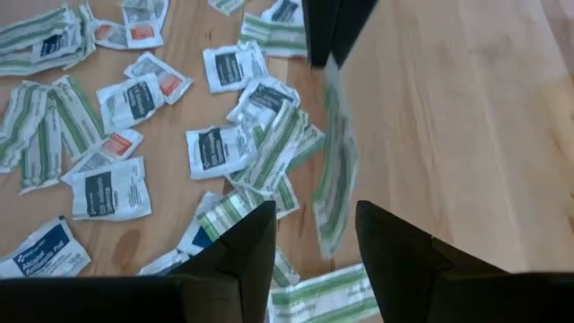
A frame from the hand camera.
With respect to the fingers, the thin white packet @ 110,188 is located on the left.
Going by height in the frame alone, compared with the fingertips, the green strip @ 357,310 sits lower.
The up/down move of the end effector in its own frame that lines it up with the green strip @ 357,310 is 10.8 cm down.
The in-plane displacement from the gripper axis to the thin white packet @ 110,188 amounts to 15.4 cm to the left and 4.4 cm down.
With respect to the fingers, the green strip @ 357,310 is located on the right.
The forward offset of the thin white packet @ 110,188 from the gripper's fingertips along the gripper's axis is 10.9 cm.
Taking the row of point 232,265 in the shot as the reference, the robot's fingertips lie above it.
